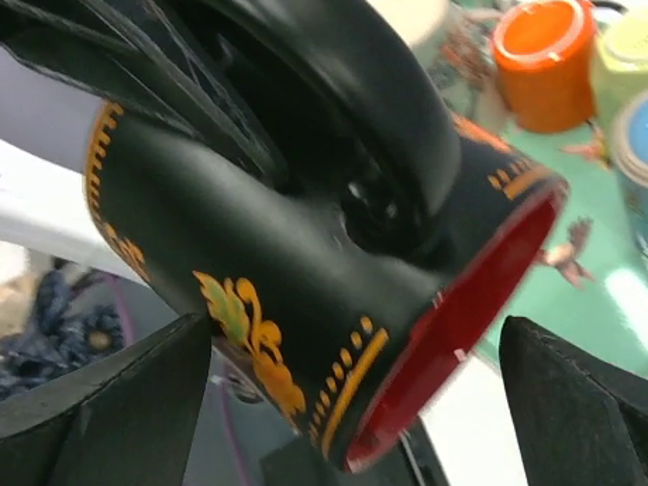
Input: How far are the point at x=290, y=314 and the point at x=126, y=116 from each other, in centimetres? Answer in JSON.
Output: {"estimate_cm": 7.1}
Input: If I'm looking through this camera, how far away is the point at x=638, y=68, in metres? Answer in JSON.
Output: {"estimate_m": 0.342}
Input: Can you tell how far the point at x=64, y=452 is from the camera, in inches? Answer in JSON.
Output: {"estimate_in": 3.1}
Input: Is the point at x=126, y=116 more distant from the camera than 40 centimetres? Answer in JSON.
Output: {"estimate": false}
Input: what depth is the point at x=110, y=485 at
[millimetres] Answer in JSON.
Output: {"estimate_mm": 93}
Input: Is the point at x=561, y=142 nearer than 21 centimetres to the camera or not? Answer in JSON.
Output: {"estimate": false}
